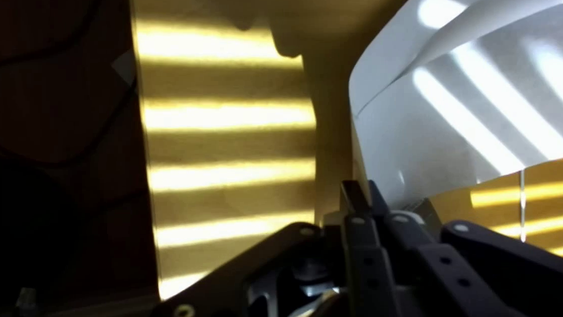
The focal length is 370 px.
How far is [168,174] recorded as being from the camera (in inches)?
6.69

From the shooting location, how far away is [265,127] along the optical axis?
0.178 m

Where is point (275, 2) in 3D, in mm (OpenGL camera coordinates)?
(-2, 67, -159)

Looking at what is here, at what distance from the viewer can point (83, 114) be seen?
0.844 metres

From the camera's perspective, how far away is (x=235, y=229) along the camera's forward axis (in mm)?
191

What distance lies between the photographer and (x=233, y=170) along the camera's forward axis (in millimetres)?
179

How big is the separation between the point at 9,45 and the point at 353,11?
2.750 ft

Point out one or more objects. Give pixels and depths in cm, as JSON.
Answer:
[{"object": "paper", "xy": [452, 123], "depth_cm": 19.0}]

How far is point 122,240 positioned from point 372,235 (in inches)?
38.58

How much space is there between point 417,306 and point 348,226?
0.126 ft

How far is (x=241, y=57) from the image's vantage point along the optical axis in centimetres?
16.3

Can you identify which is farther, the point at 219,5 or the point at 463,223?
the point at 219,5

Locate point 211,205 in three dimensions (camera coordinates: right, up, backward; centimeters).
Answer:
(-3.4, -2.3, -18.2)

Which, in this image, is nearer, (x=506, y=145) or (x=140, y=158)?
(x=506, y=145)

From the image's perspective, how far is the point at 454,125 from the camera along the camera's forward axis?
0.624 ft

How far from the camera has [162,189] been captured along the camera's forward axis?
0.171 m

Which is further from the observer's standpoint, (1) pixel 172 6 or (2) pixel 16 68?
(2) pixel 16 68

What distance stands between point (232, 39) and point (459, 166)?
0.441ft
